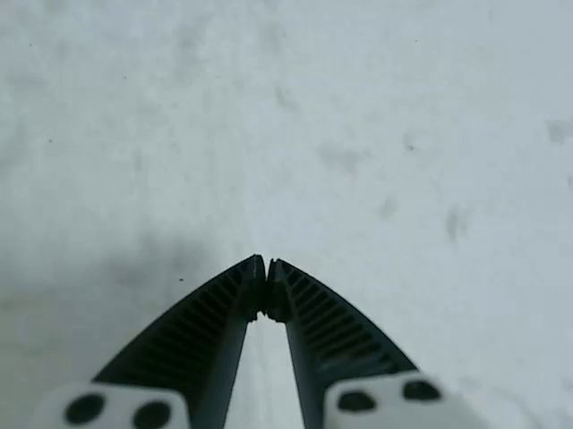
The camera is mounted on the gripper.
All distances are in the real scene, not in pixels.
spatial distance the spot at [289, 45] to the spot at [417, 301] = 0.108 m
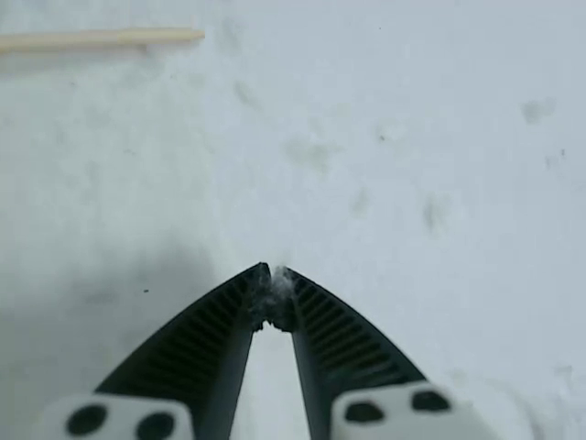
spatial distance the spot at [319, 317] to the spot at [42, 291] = 0.077 m
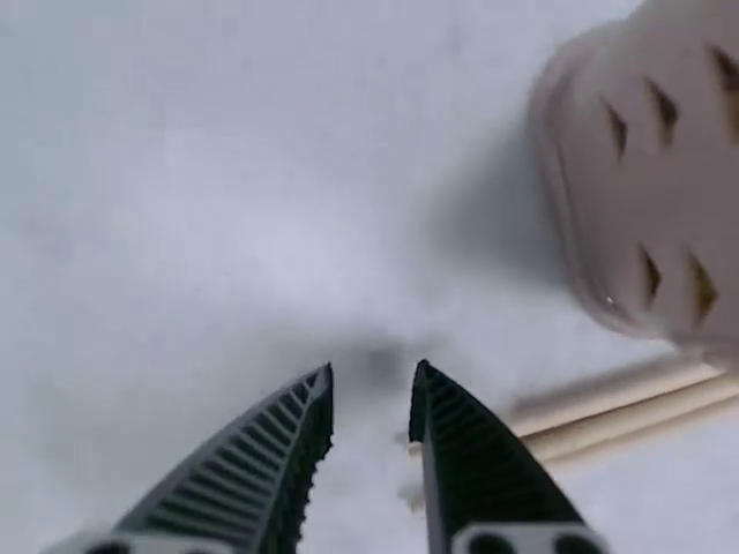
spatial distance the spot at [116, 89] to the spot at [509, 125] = 0.100 m
